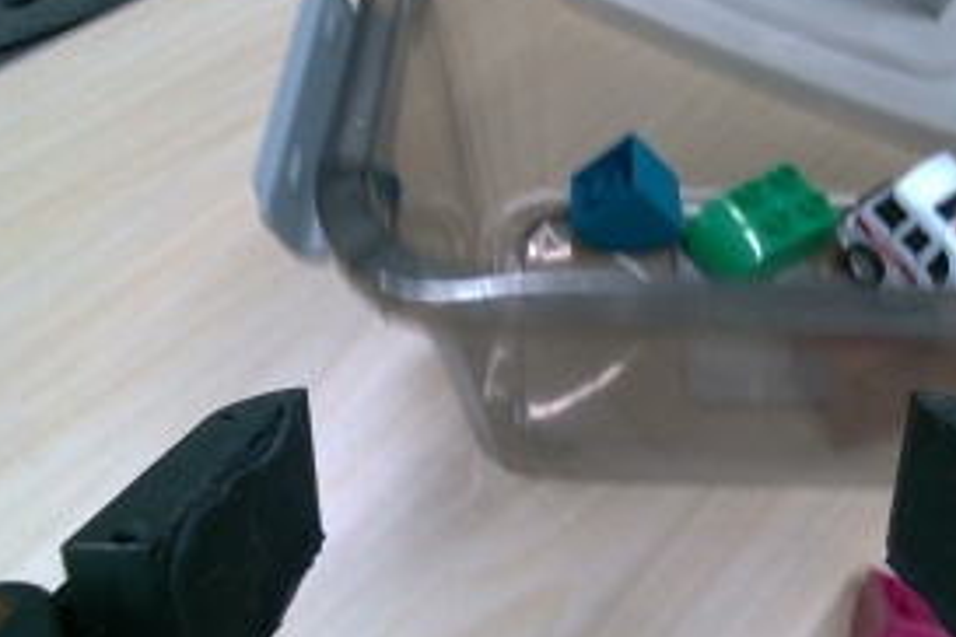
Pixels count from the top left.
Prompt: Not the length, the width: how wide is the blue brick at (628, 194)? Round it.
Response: Around 4cm, I'd say.

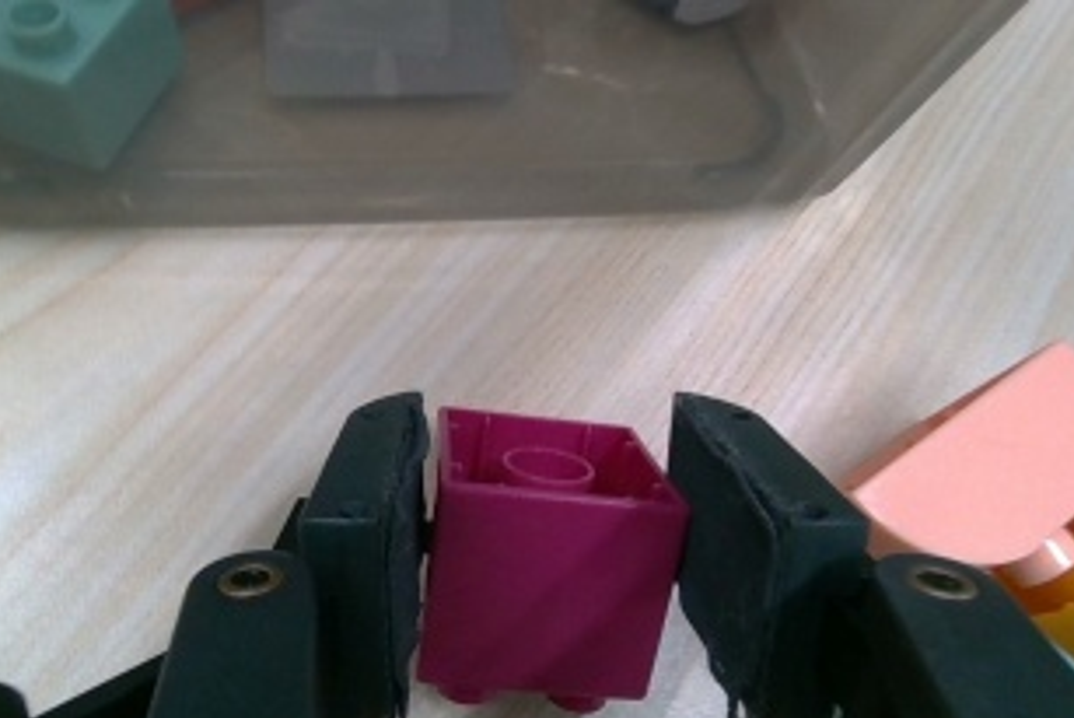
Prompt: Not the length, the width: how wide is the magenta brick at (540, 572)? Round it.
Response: Around 3cm, I'd say.

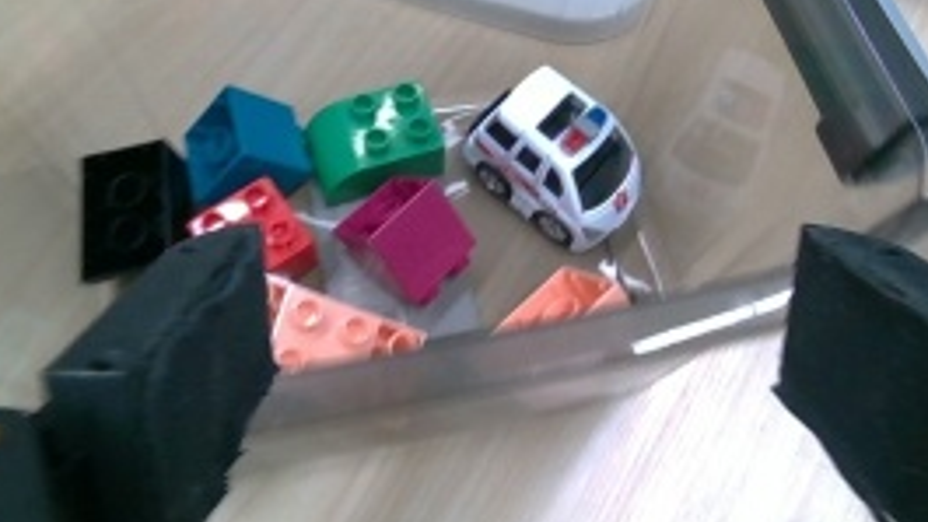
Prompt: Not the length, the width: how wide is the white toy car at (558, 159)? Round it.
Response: Around 7cm, I'd say.

